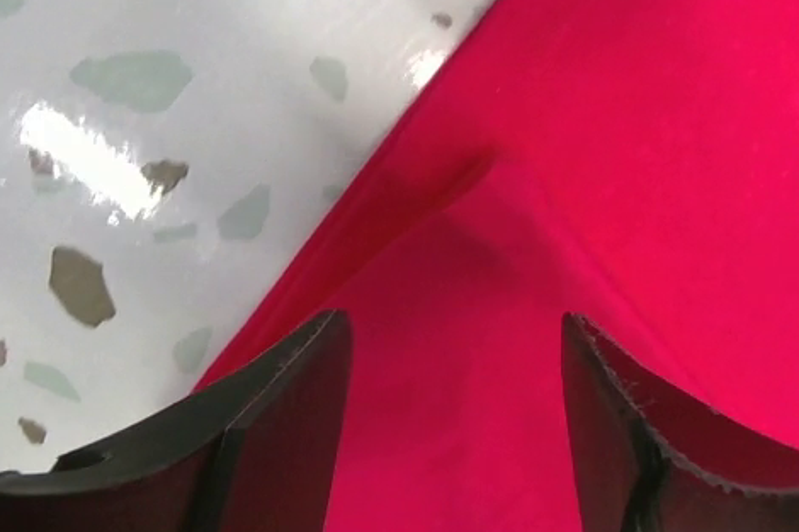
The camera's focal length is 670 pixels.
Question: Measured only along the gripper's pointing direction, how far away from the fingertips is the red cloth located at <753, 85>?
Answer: 7.4 cm

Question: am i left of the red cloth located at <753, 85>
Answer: yep

